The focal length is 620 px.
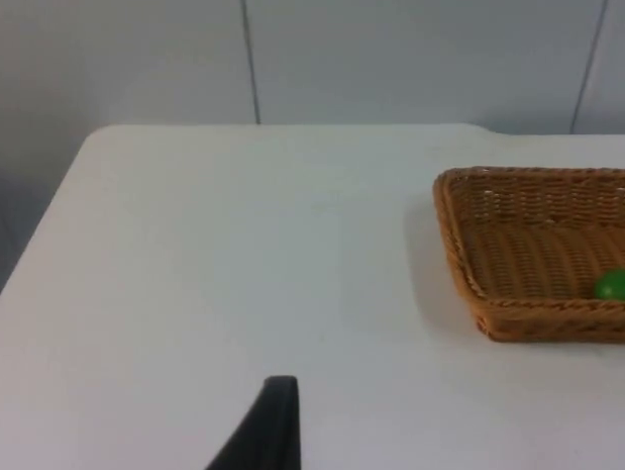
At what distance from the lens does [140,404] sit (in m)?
0.49

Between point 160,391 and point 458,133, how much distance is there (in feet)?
1.64

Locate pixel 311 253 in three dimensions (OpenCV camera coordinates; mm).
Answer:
(-1, 18, 622)

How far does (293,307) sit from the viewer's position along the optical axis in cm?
56.5

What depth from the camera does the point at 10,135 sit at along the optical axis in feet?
2.83

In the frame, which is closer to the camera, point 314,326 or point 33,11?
point 314,326

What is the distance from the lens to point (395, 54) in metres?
0.77

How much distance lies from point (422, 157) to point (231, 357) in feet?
1.20

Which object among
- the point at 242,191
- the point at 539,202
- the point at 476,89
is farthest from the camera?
the point at 476,89

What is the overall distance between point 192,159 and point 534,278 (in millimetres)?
417

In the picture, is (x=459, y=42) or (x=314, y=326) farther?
(x=459, y=42)

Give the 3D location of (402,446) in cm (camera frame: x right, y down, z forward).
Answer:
(6.6, 15.6, 45.8)

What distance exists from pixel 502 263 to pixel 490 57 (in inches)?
11.81

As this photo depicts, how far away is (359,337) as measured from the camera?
1.761 feet

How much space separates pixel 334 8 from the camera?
74.0cm

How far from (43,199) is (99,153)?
0.21m

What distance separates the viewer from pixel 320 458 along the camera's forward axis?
0.45 metres

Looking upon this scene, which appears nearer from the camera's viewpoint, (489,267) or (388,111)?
(489,267)

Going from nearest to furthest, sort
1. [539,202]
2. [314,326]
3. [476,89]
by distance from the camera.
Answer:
[314,326]
[539,202]
[476,89]

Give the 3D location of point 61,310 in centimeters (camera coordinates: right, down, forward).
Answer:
(-22.8, 6.9, 56.5)

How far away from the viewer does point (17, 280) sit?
0.60 meters

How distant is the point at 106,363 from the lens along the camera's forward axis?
51.8 cm

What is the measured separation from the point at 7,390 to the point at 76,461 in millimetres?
95
